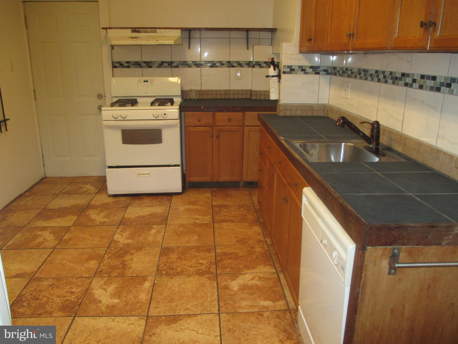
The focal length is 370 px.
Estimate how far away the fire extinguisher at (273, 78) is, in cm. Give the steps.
Opposite edges: (273, 57), (273, 100)
Actual span ≈ 38.7 cm
Span in the image = 100 − 57 = 43 px
Distance from the camera = focal length × actual span / span in the image = 370 × 38.7 / 43 = 333.0 cm
